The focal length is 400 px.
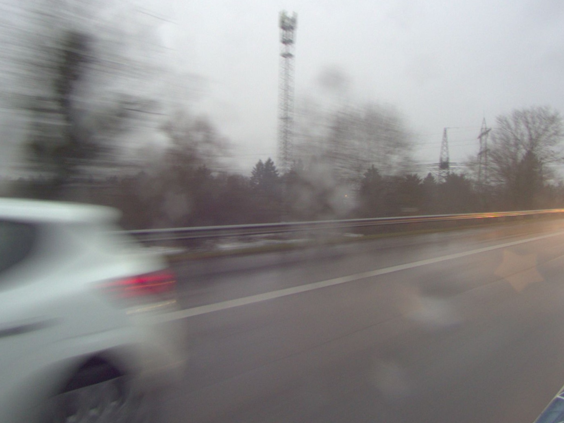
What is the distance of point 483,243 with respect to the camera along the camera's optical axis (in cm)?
1405

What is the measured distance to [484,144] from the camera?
148 ft

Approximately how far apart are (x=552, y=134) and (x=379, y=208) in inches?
1075

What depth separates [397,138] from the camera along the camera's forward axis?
87.1 feet

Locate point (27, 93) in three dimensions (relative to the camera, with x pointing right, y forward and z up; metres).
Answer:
(-7.23, 10.78, 3.23)

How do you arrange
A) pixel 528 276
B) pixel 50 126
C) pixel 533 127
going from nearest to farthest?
pixel 528 276 → pixel 50 126 → pixel 533 127

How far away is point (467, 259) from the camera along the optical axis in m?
10.2

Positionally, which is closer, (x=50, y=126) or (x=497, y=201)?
(x=50, y=126)

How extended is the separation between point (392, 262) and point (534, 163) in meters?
41.5

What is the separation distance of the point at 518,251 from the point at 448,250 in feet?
6.01

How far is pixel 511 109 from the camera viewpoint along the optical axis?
44546mm

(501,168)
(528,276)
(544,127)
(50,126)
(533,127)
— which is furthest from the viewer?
(533,127)

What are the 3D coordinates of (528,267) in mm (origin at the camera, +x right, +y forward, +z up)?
(5167, 9107, -1135)

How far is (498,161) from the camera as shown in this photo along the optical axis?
134 ft

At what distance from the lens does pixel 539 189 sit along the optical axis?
147 feet

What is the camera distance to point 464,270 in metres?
8.68

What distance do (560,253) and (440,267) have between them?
4.83 metres

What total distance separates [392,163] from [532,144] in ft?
75.1

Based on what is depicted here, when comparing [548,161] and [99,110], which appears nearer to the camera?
[99,110]

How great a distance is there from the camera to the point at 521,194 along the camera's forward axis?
42.9 metres

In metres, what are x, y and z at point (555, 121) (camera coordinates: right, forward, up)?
(28.95, 45.54, 9.28)

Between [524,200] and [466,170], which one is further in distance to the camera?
[466,170]

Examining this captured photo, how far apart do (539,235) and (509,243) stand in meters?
3.79
